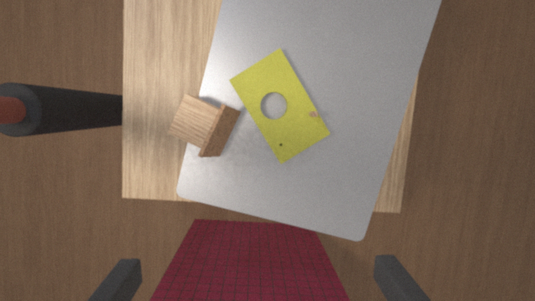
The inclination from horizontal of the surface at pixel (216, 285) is 90 deg.
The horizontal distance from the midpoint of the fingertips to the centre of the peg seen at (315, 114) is 0.112 meters.
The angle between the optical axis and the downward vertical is 8 deg.
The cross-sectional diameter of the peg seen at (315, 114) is 0.010 meters.
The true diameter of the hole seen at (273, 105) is 0.047 meters.
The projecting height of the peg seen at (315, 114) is 0.031 meters.
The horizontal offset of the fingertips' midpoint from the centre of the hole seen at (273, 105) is 0.080 meters.
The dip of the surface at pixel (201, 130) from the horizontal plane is 0 deg.
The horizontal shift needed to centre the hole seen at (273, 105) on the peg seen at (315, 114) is 0.066 meters.
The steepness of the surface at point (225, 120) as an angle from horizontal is 73 deg.
